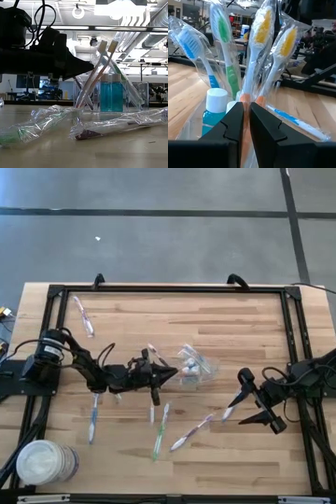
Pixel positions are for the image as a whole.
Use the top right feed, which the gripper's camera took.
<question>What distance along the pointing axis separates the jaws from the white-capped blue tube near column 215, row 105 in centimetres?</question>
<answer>3.9 cm.</answer>
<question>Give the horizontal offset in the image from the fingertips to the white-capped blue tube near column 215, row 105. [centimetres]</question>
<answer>Left by 2.7 cm.</answer>
